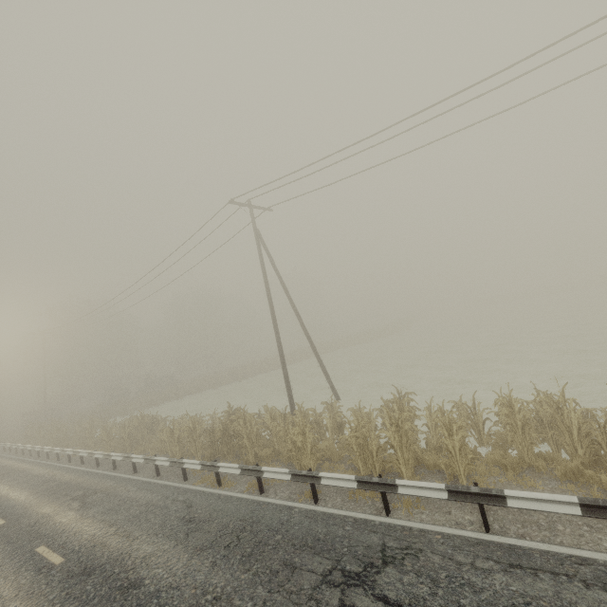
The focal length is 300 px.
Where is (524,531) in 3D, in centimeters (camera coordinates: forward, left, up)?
(559, -406, -420)

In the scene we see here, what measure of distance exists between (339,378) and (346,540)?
21.6m

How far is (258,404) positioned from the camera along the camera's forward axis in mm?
25703

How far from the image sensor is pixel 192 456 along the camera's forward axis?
45.9ft

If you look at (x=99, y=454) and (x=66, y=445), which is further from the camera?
(x=66, y=445)

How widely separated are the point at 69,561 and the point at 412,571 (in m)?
8.28

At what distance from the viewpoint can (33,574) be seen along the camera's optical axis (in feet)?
24.4

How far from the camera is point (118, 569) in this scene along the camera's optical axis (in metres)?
6.85

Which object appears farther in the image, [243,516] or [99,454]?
[99,454]

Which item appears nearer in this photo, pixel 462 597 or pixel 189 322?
pixel 462 597

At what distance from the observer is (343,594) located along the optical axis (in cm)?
493

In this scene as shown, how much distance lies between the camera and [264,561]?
19.9 ft

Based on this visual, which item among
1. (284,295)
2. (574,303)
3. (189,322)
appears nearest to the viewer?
(574,303)

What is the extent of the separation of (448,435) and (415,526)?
2.27 metres

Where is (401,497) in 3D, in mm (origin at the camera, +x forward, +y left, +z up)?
(7484, -2421, -4783)

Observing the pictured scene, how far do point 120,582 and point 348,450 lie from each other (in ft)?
22.8

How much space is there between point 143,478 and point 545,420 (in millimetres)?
14395

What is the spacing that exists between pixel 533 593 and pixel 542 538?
1.44 metres

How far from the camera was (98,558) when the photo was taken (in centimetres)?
746

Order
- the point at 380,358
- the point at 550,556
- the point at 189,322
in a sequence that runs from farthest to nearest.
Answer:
the point at 189,322 > the point at 380,358 > the point at 550,556

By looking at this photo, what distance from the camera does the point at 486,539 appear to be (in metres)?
5.46
